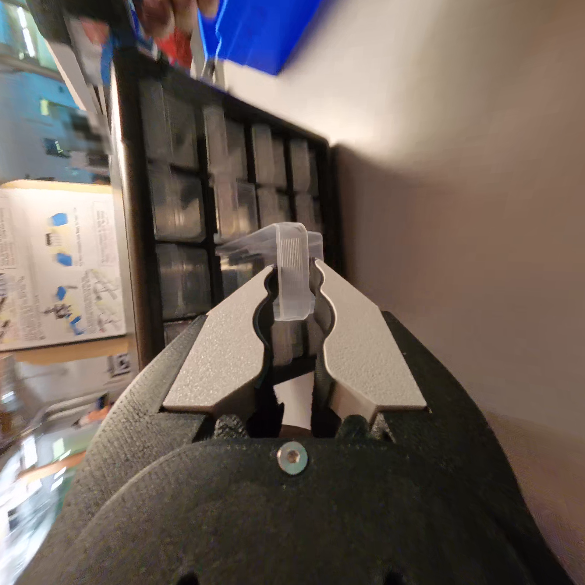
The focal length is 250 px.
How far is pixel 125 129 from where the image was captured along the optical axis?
0.163 meters

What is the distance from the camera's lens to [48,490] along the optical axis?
496.7cm

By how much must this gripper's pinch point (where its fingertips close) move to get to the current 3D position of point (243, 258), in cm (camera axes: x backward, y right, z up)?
(-6.6, -4.4, 1.4)

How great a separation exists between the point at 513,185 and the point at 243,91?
47.0 cm

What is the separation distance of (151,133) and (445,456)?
0.777 ft

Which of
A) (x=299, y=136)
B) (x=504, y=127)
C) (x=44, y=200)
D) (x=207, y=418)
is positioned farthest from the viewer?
(x=44, y=200)

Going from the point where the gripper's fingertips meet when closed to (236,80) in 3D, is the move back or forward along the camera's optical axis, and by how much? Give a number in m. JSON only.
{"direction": "forward", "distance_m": 0.313}

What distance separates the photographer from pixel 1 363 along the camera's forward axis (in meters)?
4.718

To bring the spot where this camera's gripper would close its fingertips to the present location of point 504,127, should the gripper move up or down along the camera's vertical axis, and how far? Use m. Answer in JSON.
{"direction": "up", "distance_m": 0.101}

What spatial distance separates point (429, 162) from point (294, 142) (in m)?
0.137

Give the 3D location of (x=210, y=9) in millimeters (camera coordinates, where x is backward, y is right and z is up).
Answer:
(-191, -63, 220)

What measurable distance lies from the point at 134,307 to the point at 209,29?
0.397m

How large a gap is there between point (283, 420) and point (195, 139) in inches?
16.73

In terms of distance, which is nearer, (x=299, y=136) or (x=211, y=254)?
(x=211, y=254)

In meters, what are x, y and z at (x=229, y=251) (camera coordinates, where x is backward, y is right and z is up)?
(-0.215, -0.055, 0.036)

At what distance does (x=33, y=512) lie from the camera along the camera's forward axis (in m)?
4.756

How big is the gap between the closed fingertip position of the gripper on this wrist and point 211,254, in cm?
8.9

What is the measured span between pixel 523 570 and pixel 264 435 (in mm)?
310

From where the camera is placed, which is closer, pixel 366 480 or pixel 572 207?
pixel 366 480

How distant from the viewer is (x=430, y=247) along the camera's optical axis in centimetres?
21.8

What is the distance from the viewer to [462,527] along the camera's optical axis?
41 millimetres

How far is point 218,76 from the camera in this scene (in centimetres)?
52.1

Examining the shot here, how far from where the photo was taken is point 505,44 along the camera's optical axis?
170mm

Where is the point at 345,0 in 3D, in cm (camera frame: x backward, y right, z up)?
(-26.7, 5.8, 31.9)

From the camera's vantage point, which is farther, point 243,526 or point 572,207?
point 572,207

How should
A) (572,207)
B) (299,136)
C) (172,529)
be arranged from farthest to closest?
(299,136) > (572,207) > (172,529)

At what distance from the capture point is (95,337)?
478 millimetres
